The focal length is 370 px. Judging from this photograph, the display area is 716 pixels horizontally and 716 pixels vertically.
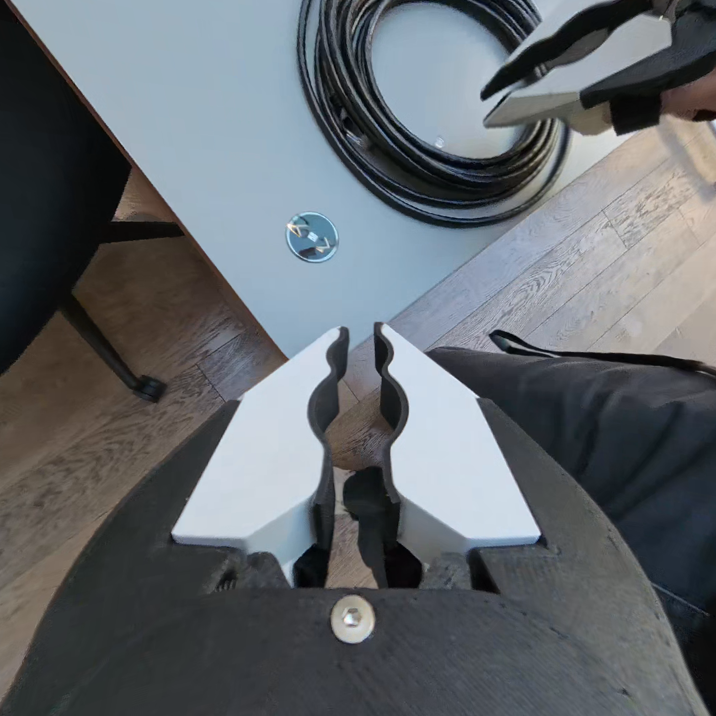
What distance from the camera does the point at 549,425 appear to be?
0.306m

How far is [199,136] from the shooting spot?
239 mm

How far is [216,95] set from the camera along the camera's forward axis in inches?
9.57

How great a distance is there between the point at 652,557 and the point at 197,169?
364 millimetres

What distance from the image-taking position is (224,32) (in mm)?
248

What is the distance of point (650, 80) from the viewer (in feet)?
0.608

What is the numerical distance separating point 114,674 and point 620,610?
0.227 ft

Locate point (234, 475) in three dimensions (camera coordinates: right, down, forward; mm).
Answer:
(-25, 24, 75)

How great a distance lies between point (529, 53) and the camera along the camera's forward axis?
0.759ft

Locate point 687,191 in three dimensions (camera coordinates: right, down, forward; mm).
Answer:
(1228, -617, 1355)

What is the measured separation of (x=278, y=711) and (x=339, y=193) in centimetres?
26.5

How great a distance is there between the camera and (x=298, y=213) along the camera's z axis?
24.9 cm

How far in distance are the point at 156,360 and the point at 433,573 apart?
0.982m

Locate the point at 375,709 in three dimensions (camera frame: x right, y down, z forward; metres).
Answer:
(0.002, 0.041, 0.042)

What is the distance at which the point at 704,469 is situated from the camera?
0.218 metres

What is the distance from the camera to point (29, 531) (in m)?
0.816

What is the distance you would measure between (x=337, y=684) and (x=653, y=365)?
37.5cm
